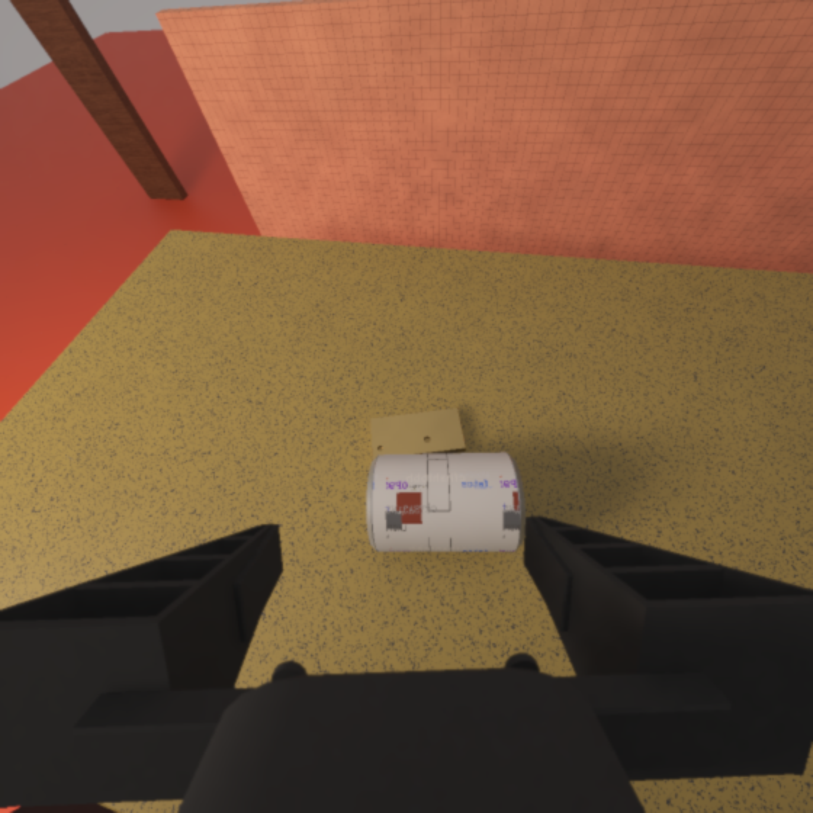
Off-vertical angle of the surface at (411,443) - 90°
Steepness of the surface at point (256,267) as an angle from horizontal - 0°
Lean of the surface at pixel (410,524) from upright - 50°
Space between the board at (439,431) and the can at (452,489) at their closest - 2 centimeters
